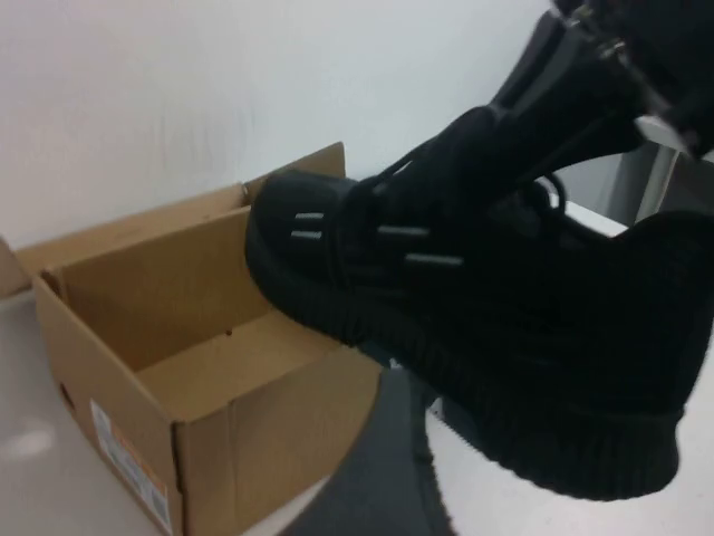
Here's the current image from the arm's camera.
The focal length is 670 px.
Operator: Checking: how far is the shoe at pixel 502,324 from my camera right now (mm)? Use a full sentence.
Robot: The camera sees the shoe at pixel 502,324 at a depth of 260 millimetres.
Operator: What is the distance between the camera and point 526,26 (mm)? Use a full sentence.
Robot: From where the picture was taken, point 526,26 is about 1111 millimetres away.
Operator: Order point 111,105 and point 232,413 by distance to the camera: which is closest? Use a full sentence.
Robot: Between point 232,413 and point 111,105, the nearer to the camera turns out to be point 232,413.
